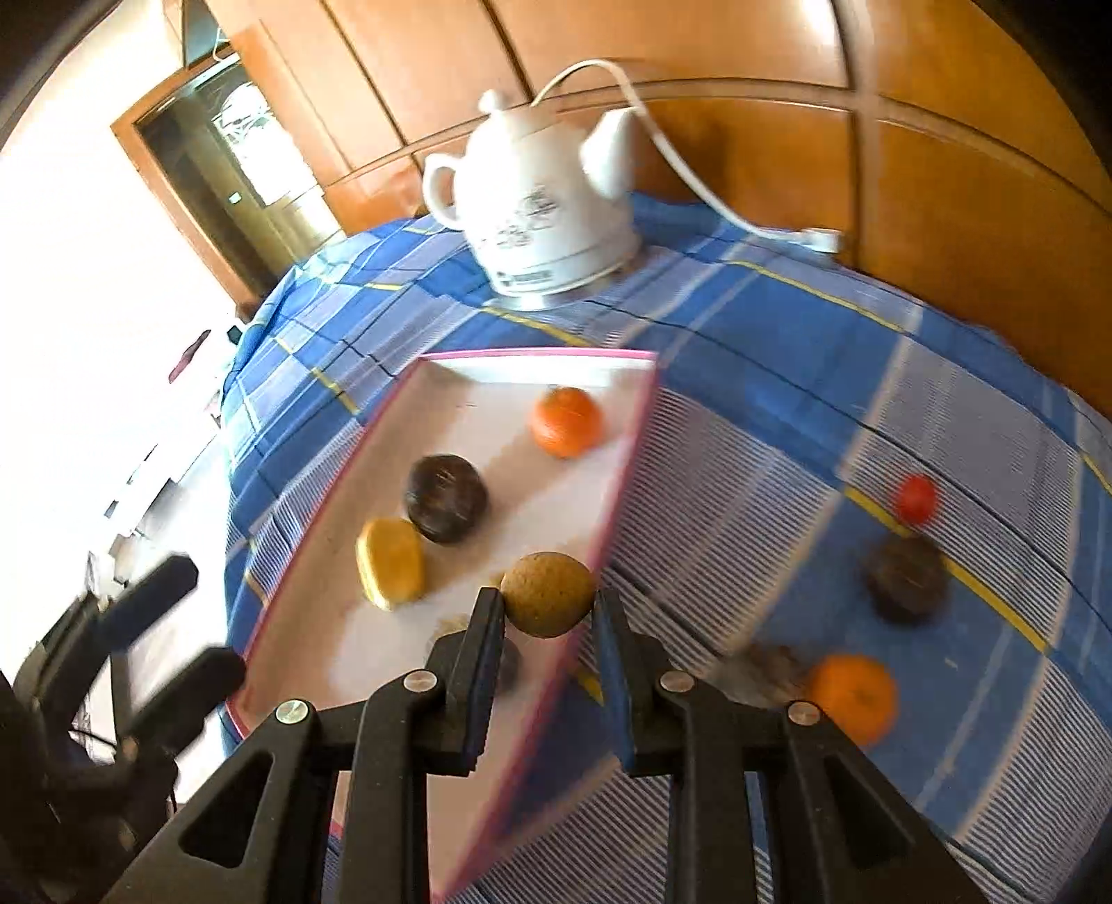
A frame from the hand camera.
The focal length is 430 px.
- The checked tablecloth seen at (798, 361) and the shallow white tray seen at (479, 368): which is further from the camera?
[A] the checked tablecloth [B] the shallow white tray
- B
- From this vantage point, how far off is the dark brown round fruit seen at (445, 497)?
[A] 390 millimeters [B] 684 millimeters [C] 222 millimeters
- C
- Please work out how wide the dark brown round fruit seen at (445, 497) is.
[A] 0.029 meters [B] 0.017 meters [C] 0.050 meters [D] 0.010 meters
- C
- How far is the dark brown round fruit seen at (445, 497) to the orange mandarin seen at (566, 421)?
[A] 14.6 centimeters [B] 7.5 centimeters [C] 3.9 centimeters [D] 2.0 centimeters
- B
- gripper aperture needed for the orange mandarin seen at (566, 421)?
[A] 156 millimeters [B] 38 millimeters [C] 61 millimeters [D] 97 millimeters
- B
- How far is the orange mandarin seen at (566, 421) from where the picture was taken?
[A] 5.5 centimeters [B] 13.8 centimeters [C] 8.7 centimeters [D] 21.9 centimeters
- D
